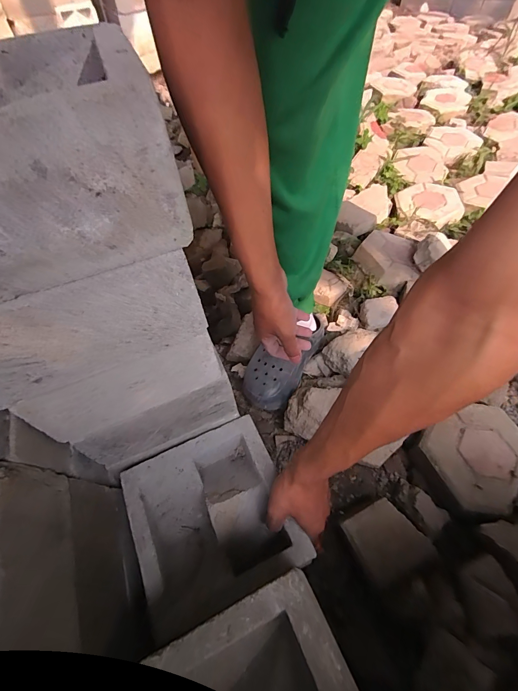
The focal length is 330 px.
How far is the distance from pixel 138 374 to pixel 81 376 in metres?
0.051

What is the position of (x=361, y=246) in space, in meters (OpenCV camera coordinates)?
(0.279, -0.270, 0.894)

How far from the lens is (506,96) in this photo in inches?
54.53

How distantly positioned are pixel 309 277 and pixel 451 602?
0.557m

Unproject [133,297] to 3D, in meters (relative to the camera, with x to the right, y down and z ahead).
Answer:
(-0.099, -0.038, 0.258)

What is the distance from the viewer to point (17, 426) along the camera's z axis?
1.027 ft

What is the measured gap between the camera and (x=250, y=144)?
30.3cm

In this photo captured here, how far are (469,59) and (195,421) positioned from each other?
216.8 centimetres

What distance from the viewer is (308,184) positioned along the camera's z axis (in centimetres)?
48.5

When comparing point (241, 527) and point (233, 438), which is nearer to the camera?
point (241, 527)

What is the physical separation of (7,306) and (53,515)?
8.36 inches

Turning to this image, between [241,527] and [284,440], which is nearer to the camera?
[241,527]

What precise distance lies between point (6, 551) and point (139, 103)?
0.323 m

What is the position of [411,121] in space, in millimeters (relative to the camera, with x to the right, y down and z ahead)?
(625, -918, 1343)

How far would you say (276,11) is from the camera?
13.59 inches

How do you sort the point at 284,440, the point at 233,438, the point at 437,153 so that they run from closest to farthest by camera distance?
the point at 233,438
the point at 284,440
the point at 437,153

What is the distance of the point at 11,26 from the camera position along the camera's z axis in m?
1.398

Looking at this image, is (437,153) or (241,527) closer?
(241,527)

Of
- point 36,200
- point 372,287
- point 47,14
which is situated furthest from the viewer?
point 47,14

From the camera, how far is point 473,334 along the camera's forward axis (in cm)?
19.1

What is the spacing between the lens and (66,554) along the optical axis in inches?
12.12

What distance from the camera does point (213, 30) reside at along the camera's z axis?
237 millimetres

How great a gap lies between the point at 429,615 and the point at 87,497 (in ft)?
1.693
